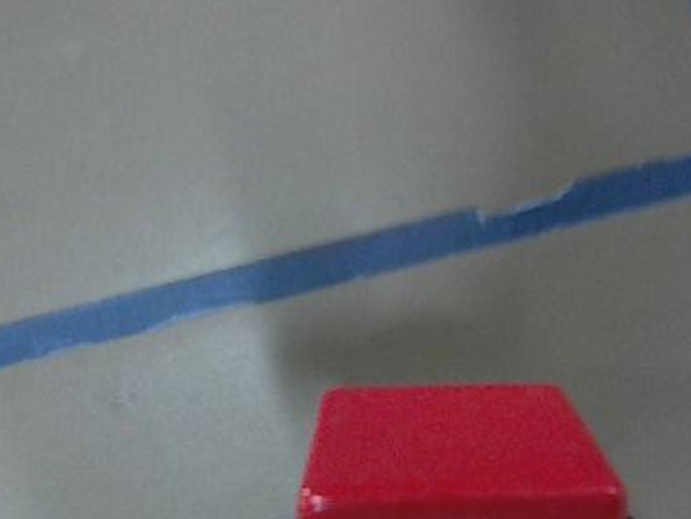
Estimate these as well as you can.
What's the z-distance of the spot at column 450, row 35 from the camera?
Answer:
~19.0 centimetres.
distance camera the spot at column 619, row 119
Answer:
~19.0 centimetres.
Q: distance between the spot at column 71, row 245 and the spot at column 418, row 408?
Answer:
~9.5 centimetres.
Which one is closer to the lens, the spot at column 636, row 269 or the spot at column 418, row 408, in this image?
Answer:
The spot at column 418, row 408.
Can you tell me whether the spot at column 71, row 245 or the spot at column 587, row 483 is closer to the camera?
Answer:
The spot at column 587, row 483.
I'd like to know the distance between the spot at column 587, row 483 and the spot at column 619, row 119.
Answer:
~9.3 centimetres.
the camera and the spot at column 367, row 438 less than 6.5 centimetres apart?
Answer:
No.
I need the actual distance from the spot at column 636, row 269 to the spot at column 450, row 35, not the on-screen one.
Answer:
~7.0 centimetres.
